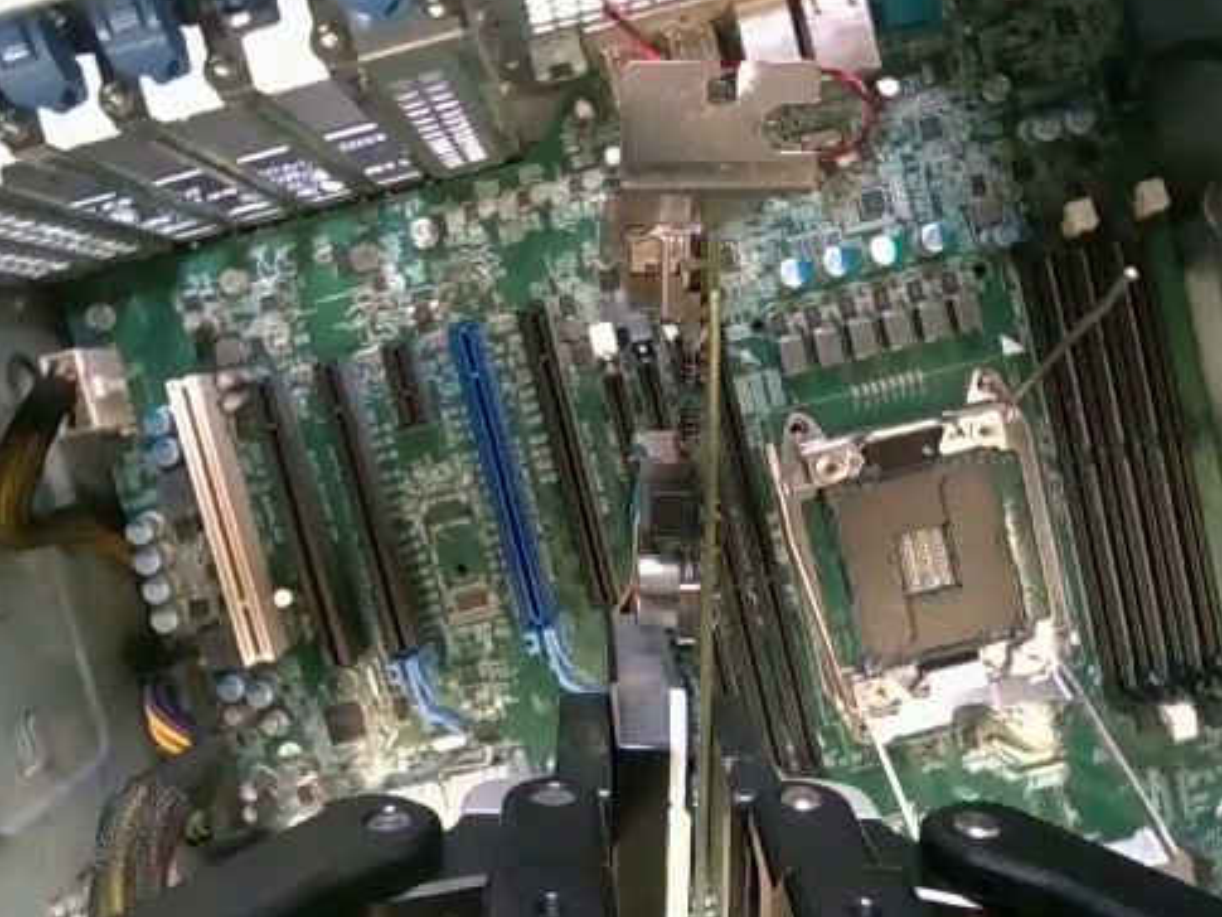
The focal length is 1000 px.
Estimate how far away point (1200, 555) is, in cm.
28.8
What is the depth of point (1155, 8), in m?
0.27
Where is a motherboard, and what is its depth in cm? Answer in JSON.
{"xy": [404, 399], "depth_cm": 28.4}
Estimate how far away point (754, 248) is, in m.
0.29
